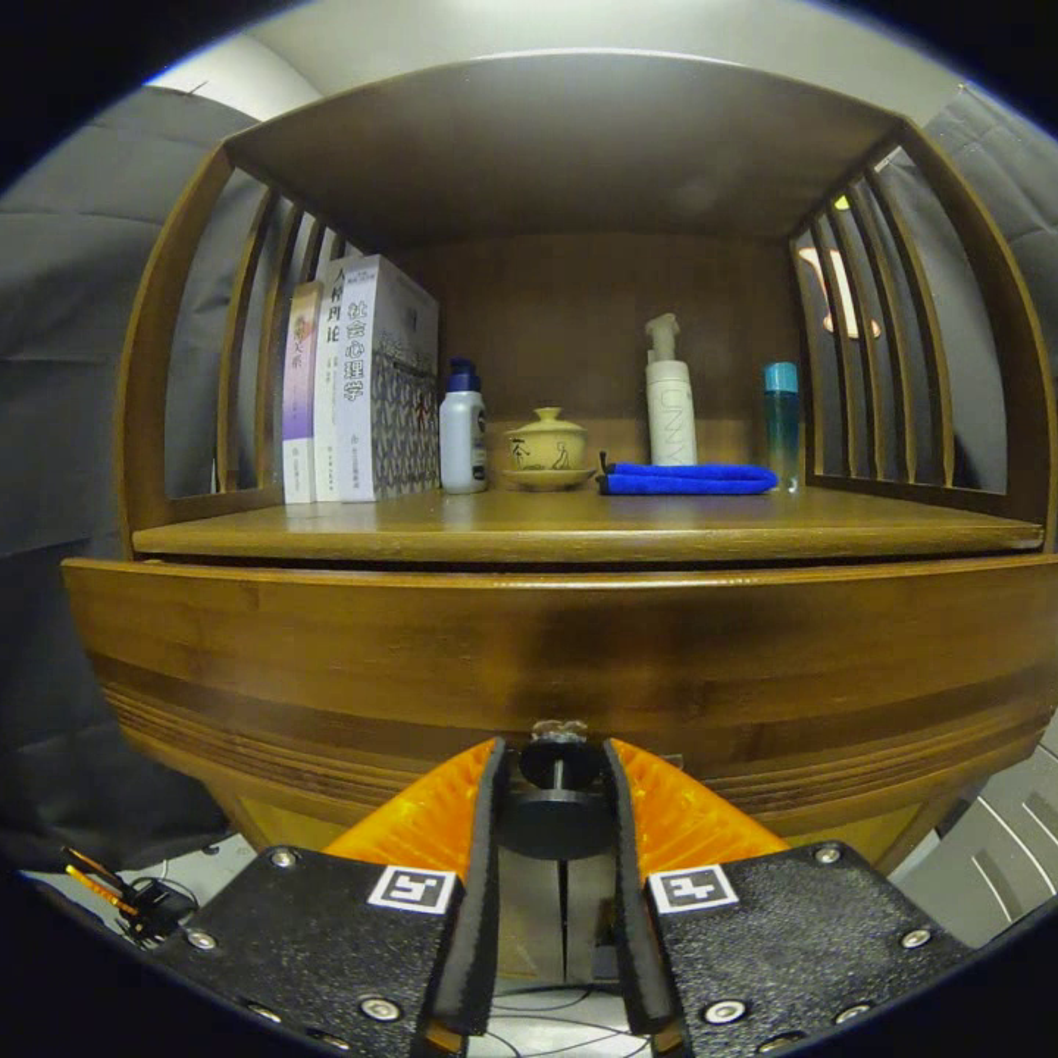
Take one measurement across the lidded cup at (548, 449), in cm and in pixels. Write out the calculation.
Real size ≈ 6.9 cm
Edge pixels: (509, 449), (587, 449)
Size in pixels = 587 - 509 = 78 px
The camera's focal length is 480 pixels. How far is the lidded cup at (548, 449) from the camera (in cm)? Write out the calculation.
Distance from the camera = focal length · real size / size in pixels = 480 · 6.9 / 78 = 42.5 cm
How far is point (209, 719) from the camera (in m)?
0.18
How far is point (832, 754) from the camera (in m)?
0.16
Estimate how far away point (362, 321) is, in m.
0.34
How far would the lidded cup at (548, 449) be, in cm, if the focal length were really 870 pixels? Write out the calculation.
Distance from the camera = focal length · real size / size in pixels = 870 · 6.9 / 78 = 77.0 cm
